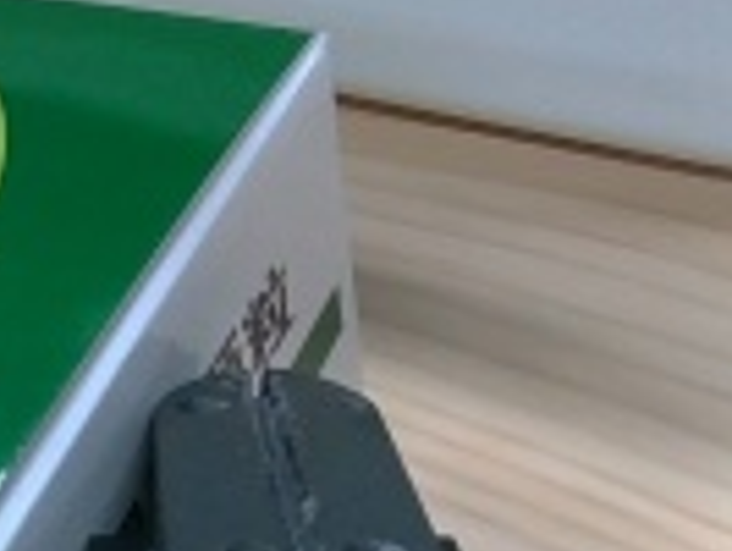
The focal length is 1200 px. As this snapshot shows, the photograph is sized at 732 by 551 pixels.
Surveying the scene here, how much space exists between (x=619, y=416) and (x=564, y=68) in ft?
0.18

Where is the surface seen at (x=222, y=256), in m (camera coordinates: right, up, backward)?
(-0.012, 0.002, -0.096)

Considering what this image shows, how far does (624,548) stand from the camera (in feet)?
0.51

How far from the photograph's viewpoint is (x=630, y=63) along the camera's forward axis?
189mm

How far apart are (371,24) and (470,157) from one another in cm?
2.7

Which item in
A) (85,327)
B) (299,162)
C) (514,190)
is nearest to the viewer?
(85,327)

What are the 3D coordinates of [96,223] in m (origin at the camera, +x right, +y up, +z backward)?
(-0.021, 0.004, -0.091)

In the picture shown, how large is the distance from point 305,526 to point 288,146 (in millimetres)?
38

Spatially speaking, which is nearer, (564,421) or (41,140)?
(41,140)

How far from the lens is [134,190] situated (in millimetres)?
94

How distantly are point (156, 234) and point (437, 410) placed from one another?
8.9 cm

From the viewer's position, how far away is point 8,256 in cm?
8.9

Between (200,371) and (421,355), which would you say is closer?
(200,371)

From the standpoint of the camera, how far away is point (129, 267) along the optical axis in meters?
0.09

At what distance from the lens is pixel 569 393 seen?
17.3cm

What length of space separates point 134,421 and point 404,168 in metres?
0.13

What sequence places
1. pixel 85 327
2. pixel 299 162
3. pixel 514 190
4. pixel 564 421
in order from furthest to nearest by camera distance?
pixel 514 190 → pixel 564 421 → pixel 299 162 → pixel 85 327

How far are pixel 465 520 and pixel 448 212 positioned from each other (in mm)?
59

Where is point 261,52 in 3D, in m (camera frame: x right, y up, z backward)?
(-0.010, 0.020, -0.108)

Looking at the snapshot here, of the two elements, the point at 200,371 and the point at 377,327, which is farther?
the point at 377,327

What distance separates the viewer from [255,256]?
10.3 cm

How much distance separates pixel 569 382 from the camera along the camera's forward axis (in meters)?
0.17

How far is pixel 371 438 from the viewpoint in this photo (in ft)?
0.31
